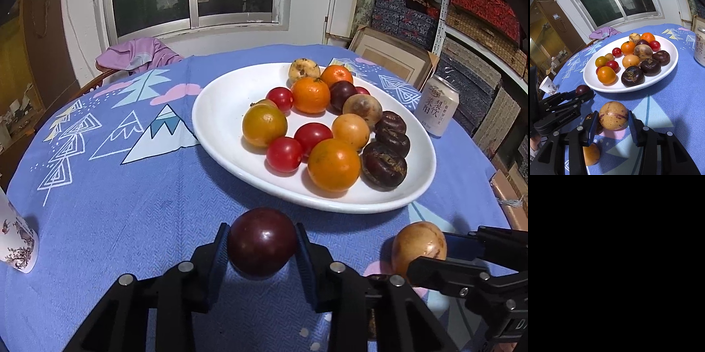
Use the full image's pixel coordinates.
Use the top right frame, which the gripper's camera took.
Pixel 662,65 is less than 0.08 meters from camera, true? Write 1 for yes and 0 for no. 0
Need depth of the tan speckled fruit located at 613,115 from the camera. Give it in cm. The camera is 10.4 centimeters from the tan speckled fruit located at 613,115.
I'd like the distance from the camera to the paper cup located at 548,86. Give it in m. Close to 0.266 meters.
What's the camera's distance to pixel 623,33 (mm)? Somewhere near 411 millimeters.
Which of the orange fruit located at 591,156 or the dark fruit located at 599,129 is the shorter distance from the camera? I'd say the orange fruit.
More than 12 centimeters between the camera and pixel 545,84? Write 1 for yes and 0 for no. 1
